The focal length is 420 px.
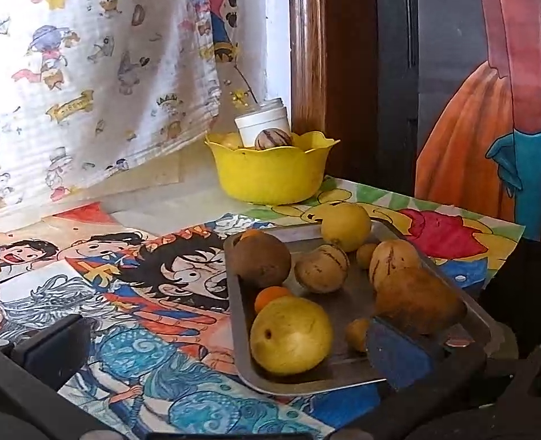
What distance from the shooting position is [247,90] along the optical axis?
723 millimetres

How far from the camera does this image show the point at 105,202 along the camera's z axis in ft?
2.063

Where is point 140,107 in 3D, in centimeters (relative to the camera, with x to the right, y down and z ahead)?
(-19.7, -17.3, 61.9)

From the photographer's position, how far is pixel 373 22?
2.832 ft

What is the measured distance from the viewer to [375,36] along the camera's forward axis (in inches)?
34.54

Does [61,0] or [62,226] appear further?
[62,226]

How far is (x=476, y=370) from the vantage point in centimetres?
7.8

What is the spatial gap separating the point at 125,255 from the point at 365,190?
438mm

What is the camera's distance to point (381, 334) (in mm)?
116

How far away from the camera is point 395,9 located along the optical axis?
33.09 inches

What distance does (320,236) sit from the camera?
0.534 m

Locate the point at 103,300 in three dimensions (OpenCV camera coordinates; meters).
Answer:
(-0.156, 0.076, 0.375)

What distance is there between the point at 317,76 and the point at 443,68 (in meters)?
0.290

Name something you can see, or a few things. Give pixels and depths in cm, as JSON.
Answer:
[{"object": "metal tray", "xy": [475, 319], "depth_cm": 31.6}, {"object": "fruits", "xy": [292, 336], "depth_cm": 26.1}]

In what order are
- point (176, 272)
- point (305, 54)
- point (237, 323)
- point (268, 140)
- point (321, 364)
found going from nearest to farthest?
point (321, 364) → point (237, 323) → point (176, 272) → point (268, 140) → point (305, 54)

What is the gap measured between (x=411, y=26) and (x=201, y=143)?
20.67 inches

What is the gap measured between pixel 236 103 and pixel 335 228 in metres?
0.369

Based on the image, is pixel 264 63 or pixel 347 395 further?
pixel 264 63
